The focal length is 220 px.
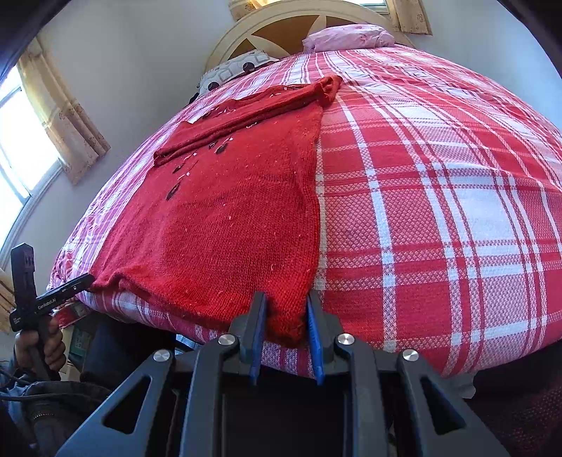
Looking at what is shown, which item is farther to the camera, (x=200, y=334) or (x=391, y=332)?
(x=200, y=334)

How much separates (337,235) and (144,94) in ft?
7.927

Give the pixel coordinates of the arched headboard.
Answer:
[281,31]

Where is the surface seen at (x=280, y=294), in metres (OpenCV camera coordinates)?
(-0.001, 0.029, 0.120)

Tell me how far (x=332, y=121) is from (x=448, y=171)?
14.7cm

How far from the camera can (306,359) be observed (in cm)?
11.0

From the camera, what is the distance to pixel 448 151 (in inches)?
5.28

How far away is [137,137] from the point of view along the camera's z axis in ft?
4.743

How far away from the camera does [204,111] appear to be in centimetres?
59.4

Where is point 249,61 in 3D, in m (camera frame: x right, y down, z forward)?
(-0.224, -1.225, 1.078)

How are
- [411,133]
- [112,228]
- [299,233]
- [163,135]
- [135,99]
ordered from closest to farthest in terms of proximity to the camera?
1. [299,233]
2. [411,133]
3. [112,228]
4. [163,135]
5. [135,99]

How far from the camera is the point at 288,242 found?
5.61 inches

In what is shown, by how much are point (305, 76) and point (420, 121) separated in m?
0.504

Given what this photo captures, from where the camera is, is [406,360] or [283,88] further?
[283,88]

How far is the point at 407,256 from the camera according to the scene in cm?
11.3

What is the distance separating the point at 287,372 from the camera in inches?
4.51

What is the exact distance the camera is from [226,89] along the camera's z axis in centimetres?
92.1

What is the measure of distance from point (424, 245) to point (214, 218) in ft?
0.542
